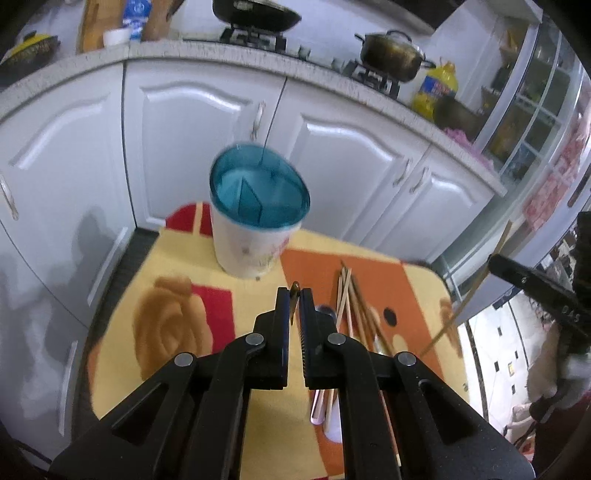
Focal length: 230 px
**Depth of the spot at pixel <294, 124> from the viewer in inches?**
20.7

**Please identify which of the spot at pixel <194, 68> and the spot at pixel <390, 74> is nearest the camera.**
spot at pixel <194, 68>

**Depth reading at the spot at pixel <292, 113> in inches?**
19.8

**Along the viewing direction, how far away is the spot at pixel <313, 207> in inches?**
28.8

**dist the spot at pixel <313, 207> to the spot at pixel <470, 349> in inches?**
52.3

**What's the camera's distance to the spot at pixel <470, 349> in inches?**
38.4

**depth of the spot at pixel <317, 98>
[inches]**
18.5

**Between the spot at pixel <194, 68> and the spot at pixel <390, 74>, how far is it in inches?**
24.2

